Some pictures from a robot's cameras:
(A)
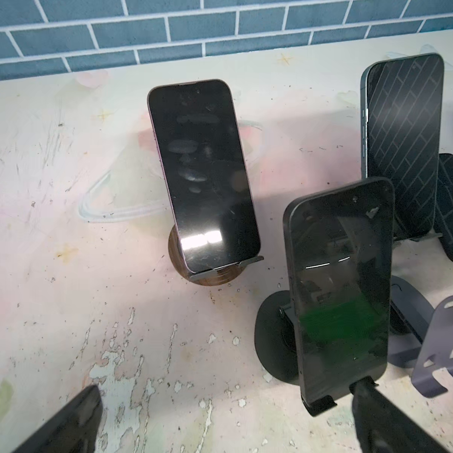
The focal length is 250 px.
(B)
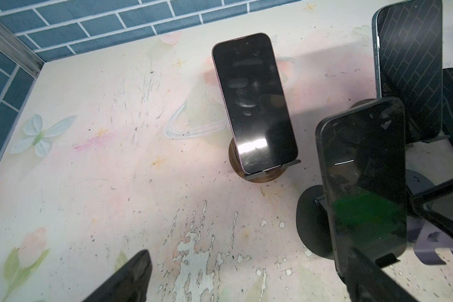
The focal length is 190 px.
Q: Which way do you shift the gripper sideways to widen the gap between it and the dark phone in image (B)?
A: left
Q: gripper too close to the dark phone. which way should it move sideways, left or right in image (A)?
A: left
